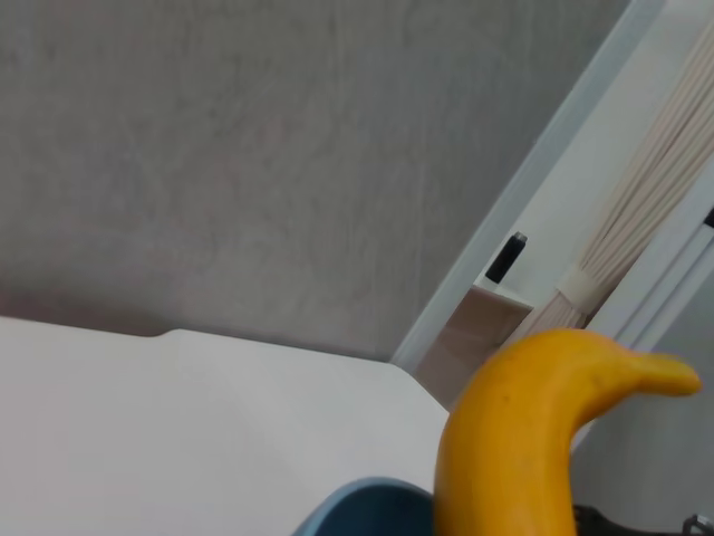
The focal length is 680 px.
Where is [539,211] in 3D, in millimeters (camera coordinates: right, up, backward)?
(530, 166, -1907)

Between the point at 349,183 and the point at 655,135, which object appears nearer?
the point at 349,183

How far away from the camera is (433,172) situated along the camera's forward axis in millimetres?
659

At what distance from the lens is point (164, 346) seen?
529 millimetres

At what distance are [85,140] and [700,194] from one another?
42.85 inches

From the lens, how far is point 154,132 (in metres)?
0.466

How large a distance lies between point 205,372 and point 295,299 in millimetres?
138

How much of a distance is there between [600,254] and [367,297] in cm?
96.6

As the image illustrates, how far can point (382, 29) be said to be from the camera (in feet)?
1.743

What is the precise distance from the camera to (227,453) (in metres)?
0.464

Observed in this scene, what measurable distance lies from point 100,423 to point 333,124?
0.288 metres

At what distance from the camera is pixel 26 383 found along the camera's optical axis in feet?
1.328

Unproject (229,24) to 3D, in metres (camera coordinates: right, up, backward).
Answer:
(-0.080, 0.164, -0.454)

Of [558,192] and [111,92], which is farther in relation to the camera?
[558,192]

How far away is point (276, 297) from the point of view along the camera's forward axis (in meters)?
0.631

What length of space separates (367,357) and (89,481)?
0.429m

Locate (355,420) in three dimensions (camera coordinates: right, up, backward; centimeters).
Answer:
(0.5, -13.6, -61.9)

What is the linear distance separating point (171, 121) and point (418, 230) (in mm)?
305

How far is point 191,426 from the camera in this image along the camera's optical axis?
466 mm

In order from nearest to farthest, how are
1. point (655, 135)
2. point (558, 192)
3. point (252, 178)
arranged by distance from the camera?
point (252, 178), point (655, 135), point (558, 192)

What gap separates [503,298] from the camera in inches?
68.32

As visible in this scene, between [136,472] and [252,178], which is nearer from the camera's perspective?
[136,472]

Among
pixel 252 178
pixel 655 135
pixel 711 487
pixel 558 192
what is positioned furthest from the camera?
pixel 558 192
